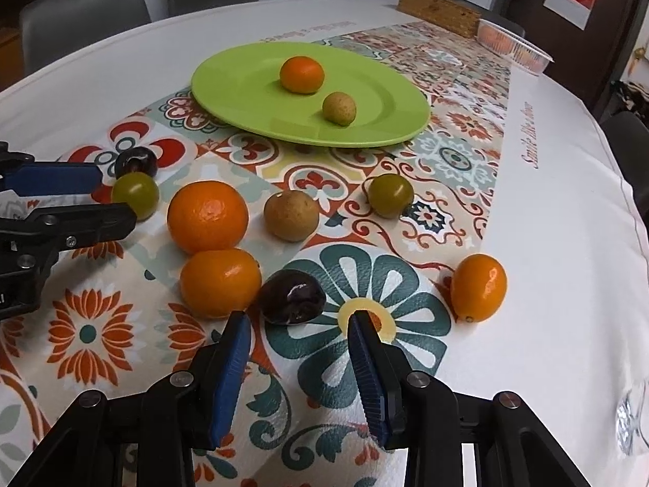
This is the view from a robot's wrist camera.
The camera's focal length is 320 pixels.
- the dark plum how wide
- ~27 mm
